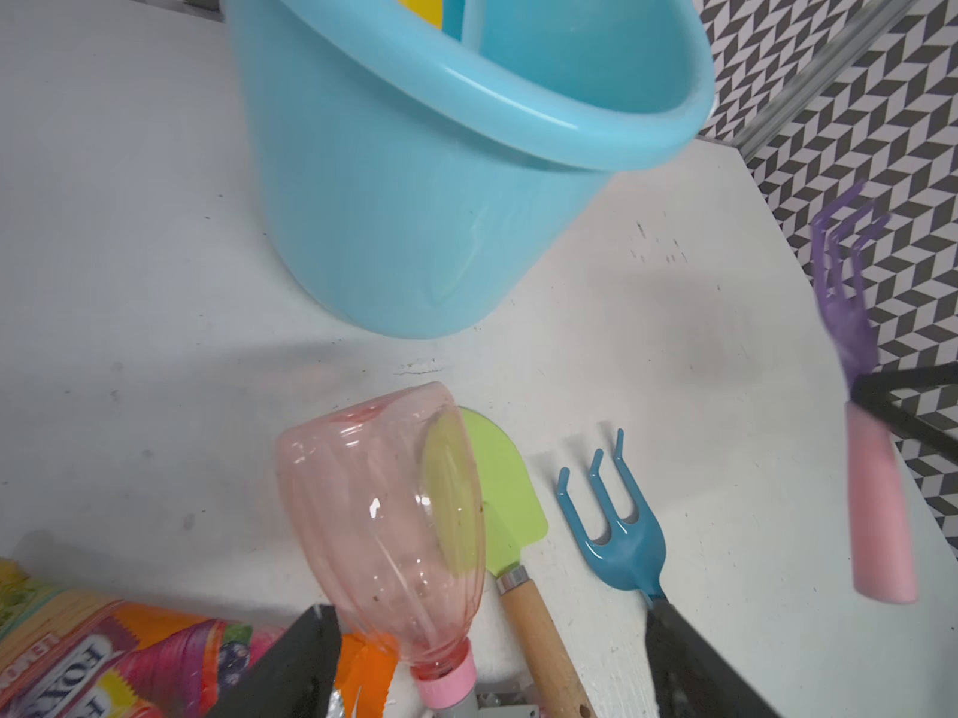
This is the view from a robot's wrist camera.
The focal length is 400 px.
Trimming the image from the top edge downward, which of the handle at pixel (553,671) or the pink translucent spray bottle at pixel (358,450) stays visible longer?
the handle
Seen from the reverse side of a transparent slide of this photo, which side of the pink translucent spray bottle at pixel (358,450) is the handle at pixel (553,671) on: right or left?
left
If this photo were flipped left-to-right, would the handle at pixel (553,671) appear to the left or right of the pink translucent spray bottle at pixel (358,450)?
left
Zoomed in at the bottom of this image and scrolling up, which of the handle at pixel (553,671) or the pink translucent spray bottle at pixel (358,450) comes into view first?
the handle
